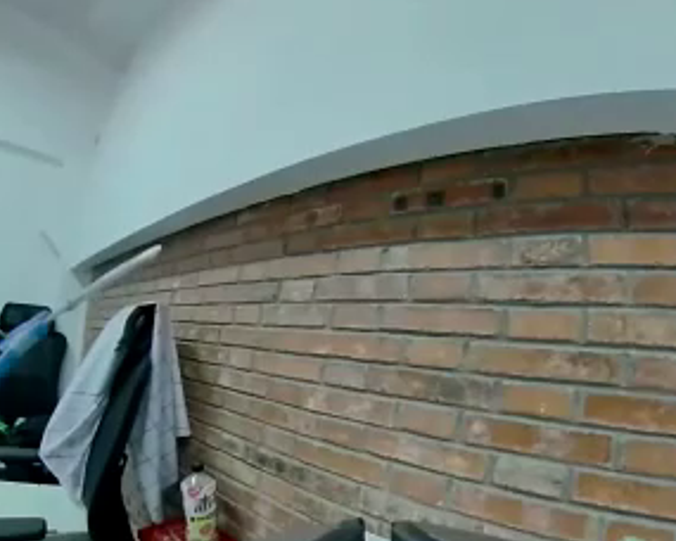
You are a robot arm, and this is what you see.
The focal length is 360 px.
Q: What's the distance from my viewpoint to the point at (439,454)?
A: 21.4 inches
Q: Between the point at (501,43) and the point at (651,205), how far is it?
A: 13.5 inches
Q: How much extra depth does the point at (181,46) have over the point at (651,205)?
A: 47.4 inches
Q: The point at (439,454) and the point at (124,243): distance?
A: 61.8 inches
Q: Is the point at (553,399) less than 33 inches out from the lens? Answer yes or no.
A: yes
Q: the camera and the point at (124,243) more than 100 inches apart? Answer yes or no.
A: no
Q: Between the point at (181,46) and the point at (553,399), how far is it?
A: 81.9 inches
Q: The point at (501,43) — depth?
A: 20.2 inches
